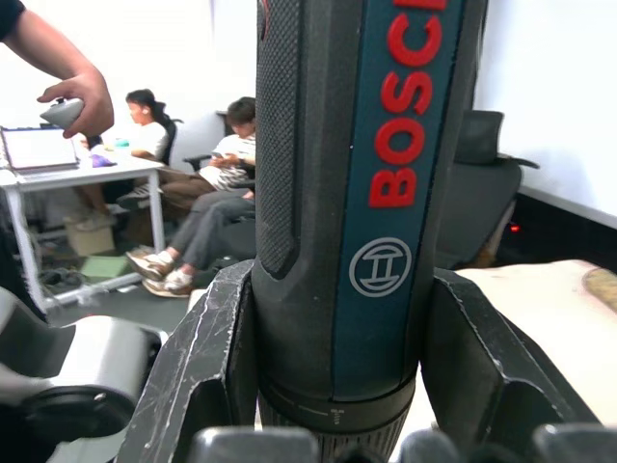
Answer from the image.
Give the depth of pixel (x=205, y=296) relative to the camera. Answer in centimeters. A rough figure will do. 7
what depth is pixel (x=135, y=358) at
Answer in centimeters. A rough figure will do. 26
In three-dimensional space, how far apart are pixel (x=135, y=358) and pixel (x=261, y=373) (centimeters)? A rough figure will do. 22
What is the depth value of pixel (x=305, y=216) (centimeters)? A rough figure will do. 6
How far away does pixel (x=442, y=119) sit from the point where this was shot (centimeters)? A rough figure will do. 6
